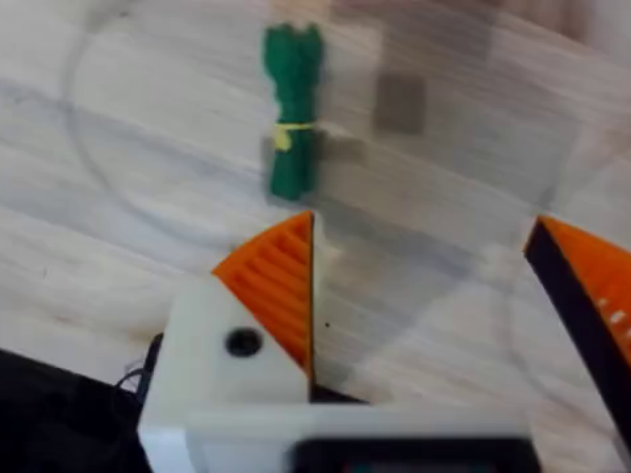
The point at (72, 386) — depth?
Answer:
37.4 centimeters.
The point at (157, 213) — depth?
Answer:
32.7 centimeters.
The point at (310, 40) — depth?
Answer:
27.6 centimeters.
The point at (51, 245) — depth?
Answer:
33.8 centimeters.
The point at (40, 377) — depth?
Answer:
37.3 centimeters.
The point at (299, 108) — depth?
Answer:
28.4 centimeters.
